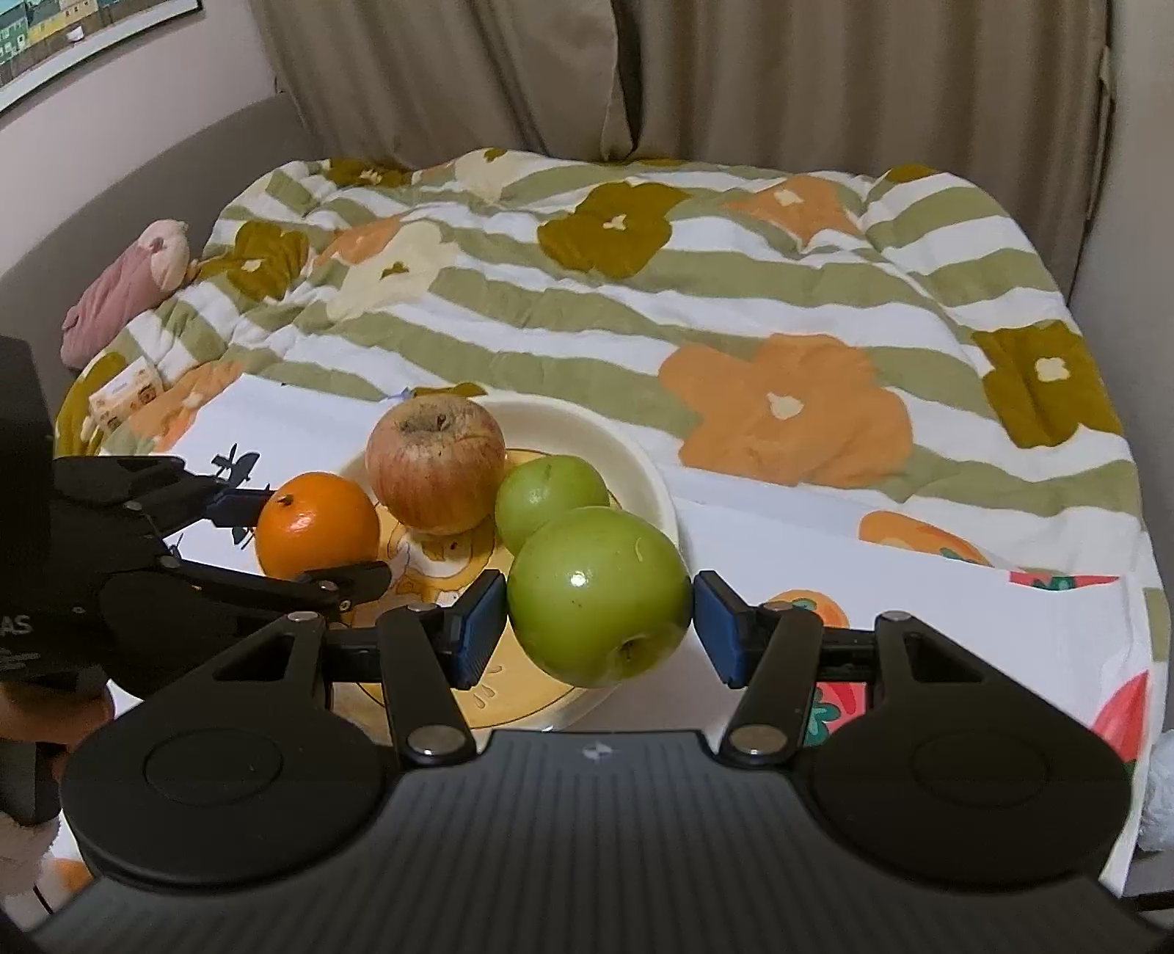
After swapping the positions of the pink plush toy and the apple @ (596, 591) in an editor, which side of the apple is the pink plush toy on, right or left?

right

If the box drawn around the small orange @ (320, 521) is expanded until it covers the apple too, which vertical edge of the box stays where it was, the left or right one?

left

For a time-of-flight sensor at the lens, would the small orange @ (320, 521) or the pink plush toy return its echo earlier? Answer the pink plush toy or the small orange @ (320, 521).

the small orange

